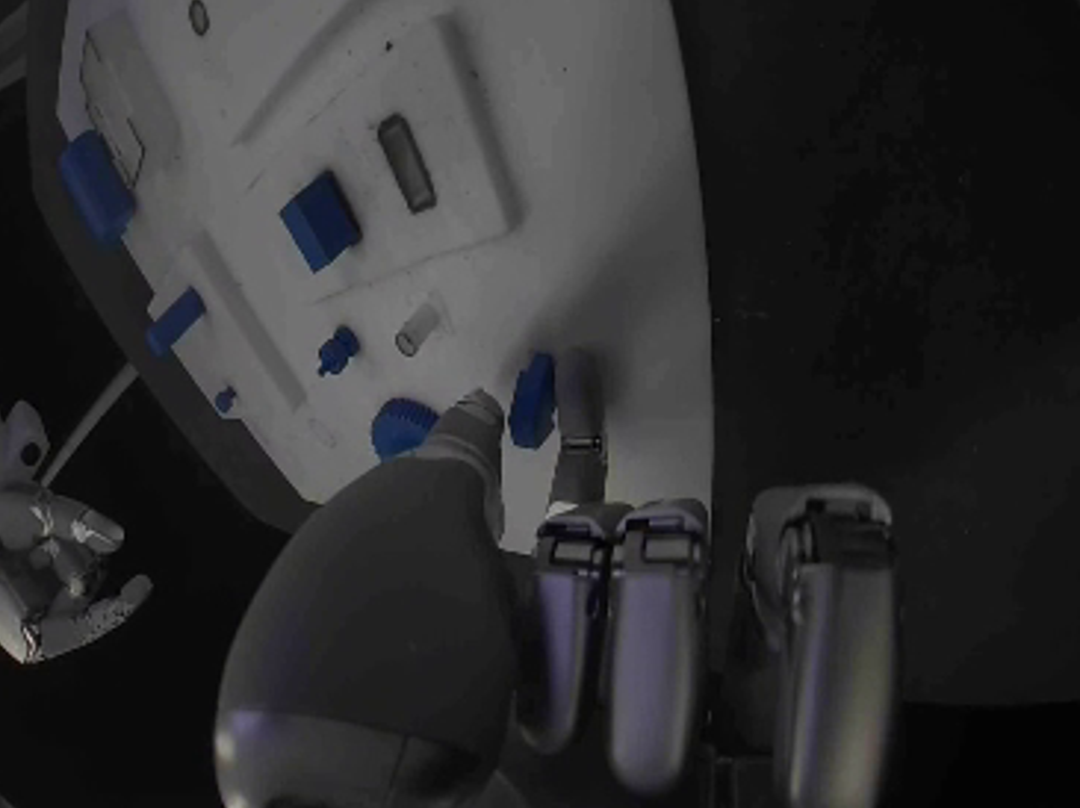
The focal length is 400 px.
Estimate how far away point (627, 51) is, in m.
0.07
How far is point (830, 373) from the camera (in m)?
0.10
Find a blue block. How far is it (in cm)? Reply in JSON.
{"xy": [320, 219], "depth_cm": 11.6}
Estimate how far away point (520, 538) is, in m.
0.24
